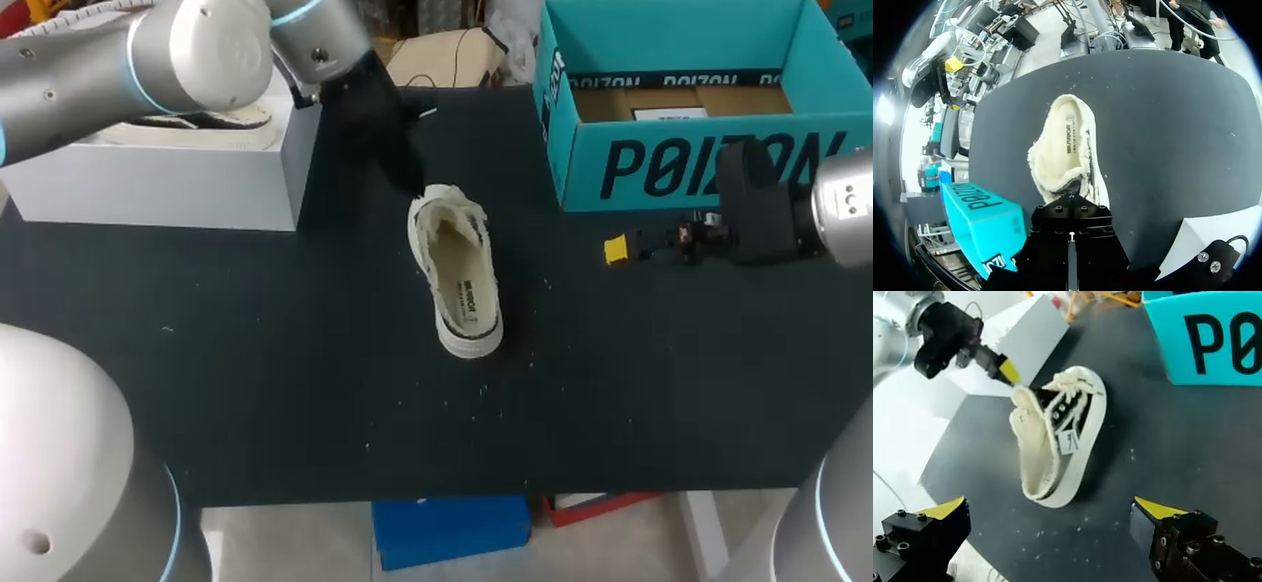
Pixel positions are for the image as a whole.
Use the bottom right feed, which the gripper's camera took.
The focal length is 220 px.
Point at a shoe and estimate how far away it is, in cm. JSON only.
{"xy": [1056, 434], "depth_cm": 30.3}
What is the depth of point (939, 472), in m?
0.639
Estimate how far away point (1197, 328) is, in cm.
20.5
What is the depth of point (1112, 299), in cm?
198.3
